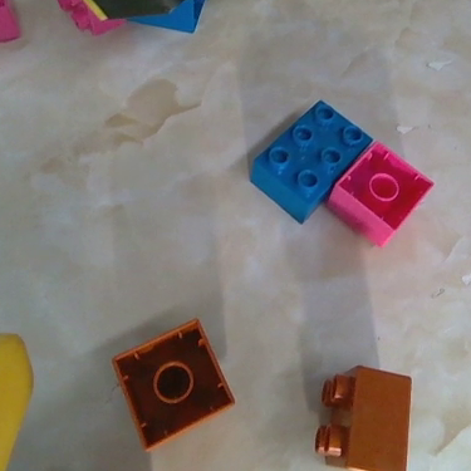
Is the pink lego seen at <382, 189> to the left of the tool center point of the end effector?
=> no
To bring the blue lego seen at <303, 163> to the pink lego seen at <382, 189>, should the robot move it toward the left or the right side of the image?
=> right
